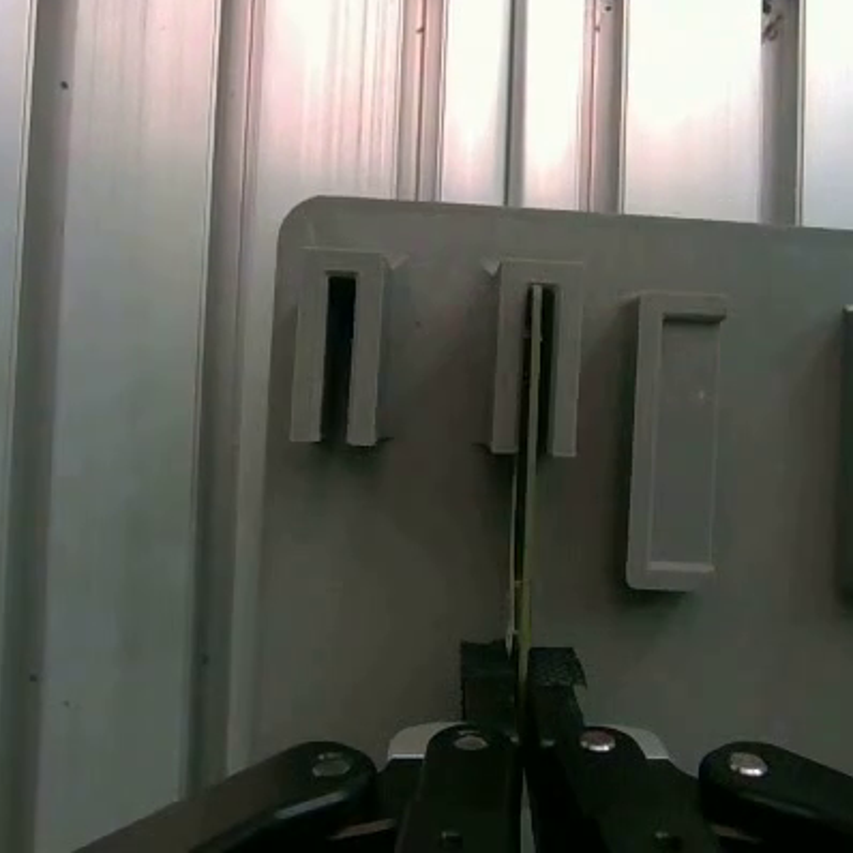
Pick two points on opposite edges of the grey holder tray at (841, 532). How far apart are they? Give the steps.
Actual size ≈ 11.1 cm
Edges: (697, 757), (734, 225)
Size in pixels = √((734 − 697)² + (757 − 225)²) = 533 px
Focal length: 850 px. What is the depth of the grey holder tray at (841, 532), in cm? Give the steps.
Distance from the camera = focal length × actual size ÷ size in pixels = 850 × 11.1 ÷ 533 = 17.7 cm
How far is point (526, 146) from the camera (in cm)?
18.6
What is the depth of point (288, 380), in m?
0.162
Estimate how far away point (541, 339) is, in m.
0.155
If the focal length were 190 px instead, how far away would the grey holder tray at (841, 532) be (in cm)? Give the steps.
Distance from the camera = focal length × actual size ÷ size in pixels = 190 × 11.1 ÷ 533 = 4.0 cm
